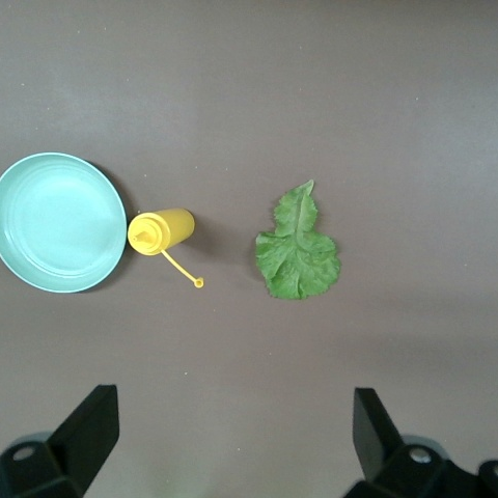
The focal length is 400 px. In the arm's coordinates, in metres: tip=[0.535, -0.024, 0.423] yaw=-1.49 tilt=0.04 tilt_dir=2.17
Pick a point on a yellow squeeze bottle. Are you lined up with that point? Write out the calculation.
Yellow squeeze bottle: at (159, 229)
Where the gripper would land: (266, 252)
Gap right in the picture ≈ -0.112 m
Gap up in the picture ≈ 0.046 m
Picture right, in the arm's axes = (cos(yaw), sin(yaw)) = (cos(-1.49), sin(-1.49)) = (0.081, -0.997)
Picture up, in the arm's axes = (-sin(yaw), cos(yaw)) = (0.997, 0.081)
Move = gap right × picture right + gap up × picture up = -0.112 × (0.081, -0.997) + 0.046 × (0.997, 0.081) = (0.037, 0.115) m
Goal = tip + move = (0.535, -0.024) + (0.037, 0.115) = (0.572, 0.091) m
Length of the move = √(0.037² + 0.115²) = 0.121 m
Lined up (within 0.02 m)? 0.121 ≥ 0.02, so no
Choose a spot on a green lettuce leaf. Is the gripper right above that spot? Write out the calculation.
Green lettuce leaf: at (297, 249)
Where the gripper would land: (266, 252)
Gap right in the picture ≈ 0.044 m
Gap up in the picture ≈ 0.005 m
Picture right, in the arm's axes = (cos(yaw), sin(yaw)) = (cos(-1.49), sin(-1.49)) = (0.081, -0.997)
Picture up, in the arm's axes = (-sin(yaw), cos(yaw)) = (0.997, 0.081)
Move = gap right × picture right + gap up × picture up = 0.044 × (0.081, -0.997) + 0.005 × (0.997, 0.081) = (0.009, -0.043) m
Goal = tip + move = (0.535, -0.024) + (0.009, -0.043) = (0.544, -0.067) m
Length of the move = √(0.009² + (-0.043)²) = 0.044 m
Lined up (within 0.02 m)? 0.044 ≥ 0.02, so no
